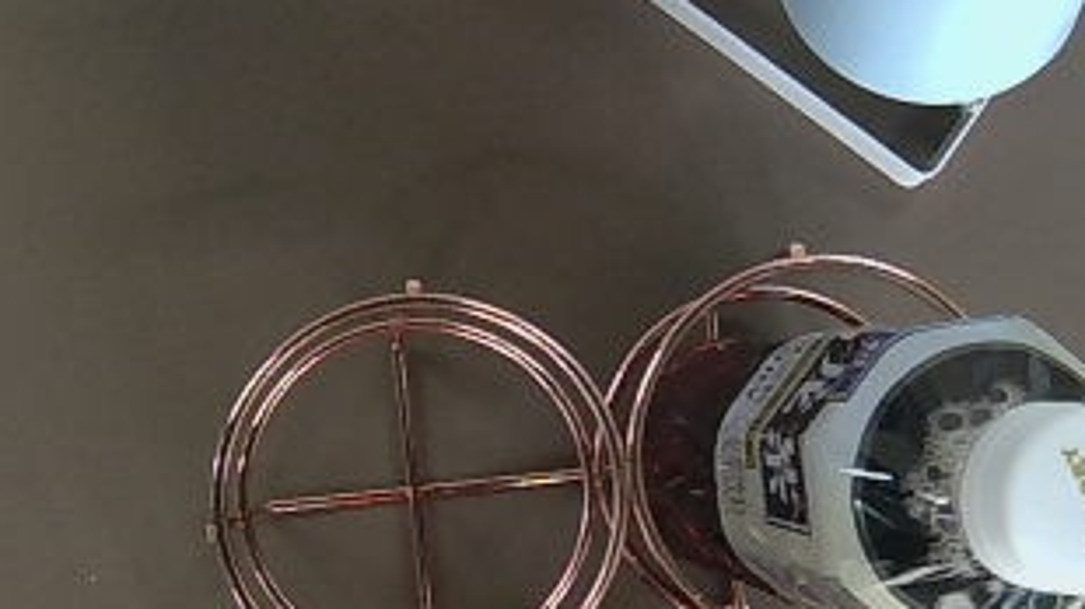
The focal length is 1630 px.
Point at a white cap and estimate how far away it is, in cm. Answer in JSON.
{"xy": [1069, 491], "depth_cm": 25.3}
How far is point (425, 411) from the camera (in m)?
0.457
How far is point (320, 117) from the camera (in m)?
0.453
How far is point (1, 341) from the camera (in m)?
0.442
